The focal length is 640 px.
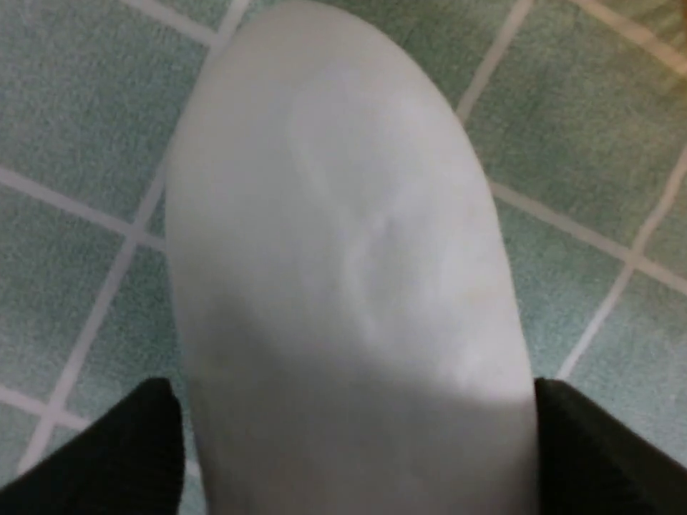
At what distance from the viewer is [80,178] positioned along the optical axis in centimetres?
12.3

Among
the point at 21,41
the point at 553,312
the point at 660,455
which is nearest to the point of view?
the point at 660,455

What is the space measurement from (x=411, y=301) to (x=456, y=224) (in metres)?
0.014

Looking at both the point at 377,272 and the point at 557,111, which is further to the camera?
the point at 557,111

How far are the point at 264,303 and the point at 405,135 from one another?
0.108ft

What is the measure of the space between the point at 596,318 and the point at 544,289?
1.4cm

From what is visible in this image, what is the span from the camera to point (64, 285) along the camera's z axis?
0.125m

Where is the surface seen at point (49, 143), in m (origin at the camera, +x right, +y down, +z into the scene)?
(-0.055, -0.021, 0.122)

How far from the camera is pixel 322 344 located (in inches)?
3.79

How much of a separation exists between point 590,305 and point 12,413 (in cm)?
12.2

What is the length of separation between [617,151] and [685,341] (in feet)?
0.154

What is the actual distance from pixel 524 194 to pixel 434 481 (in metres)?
0.066

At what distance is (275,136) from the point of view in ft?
0.320

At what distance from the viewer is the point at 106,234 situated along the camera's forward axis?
0.125 metres

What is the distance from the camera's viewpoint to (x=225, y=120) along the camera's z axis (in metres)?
0.101

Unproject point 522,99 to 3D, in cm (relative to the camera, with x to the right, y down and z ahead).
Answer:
(3.7, -3.3, 13.5)

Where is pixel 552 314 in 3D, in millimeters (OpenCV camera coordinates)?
(46, 12, 142)

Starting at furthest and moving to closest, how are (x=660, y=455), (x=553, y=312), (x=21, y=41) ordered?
(x=553, y=312) > (x=21, y=41) > (x=660, y=455)

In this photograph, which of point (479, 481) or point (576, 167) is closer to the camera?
point (479, 481)

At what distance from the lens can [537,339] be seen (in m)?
0.142

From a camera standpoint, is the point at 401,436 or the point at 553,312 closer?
the point at 401,436

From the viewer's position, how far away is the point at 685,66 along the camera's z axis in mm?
139

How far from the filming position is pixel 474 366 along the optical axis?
0.098 meters
